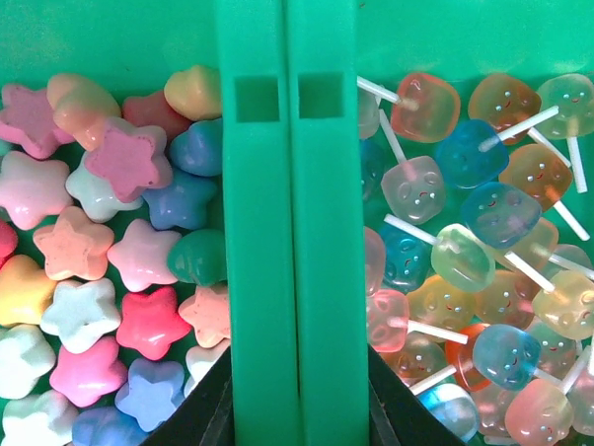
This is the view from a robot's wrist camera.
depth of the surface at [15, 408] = 13.4 cm
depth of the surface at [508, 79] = 13.8 cm
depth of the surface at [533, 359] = 13.0 cm
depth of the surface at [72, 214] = 13.4 cm
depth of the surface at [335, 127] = 6.8 cm
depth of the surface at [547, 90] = 13.8 cm
